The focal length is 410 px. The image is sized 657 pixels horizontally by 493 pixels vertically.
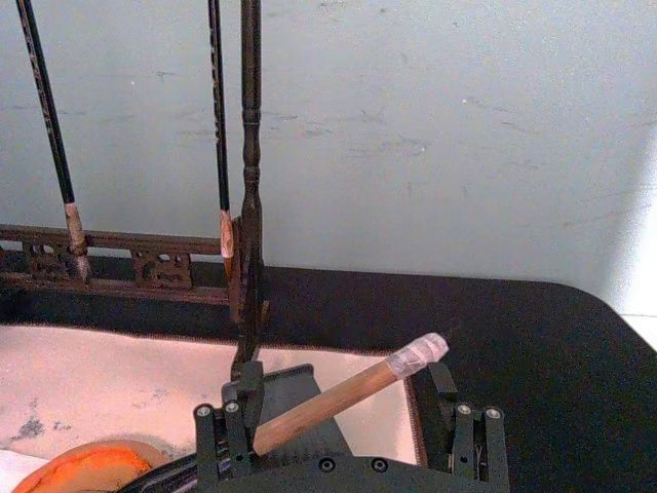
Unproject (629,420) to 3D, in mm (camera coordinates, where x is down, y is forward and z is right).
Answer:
(132, 304, 230)

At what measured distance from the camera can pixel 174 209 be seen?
0.484 meters

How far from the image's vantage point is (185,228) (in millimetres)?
494

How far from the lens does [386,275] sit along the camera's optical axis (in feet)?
1.612

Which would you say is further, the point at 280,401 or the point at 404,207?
the point at 404,207

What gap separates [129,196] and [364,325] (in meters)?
0.315

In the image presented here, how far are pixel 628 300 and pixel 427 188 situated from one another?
30.4cm

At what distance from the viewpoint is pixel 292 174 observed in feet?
1.502

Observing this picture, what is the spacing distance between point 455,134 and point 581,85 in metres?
0.129

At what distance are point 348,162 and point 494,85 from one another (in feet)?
0.547

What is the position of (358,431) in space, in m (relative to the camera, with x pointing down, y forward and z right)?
(0.132, 0.286, 0.023)

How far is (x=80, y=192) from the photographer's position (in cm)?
48.0

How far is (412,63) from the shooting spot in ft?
1.317

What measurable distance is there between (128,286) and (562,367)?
0.382 meters

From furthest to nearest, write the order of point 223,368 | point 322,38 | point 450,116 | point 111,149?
point 111,149, point 450,116, point 322,38, point 223,368

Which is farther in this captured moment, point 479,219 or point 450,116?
point 479,219

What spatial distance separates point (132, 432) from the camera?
10.95 inches

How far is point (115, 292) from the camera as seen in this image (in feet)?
1.109

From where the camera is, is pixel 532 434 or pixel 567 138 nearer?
pixel 532 434

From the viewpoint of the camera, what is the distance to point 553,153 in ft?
1.419

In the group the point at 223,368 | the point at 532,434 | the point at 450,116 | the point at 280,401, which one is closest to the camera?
the point at 280,401

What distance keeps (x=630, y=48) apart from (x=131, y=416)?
54.3 centimetres

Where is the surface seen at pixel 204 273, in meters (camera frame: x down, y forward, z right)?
(0.032, 0.481, -0.145)
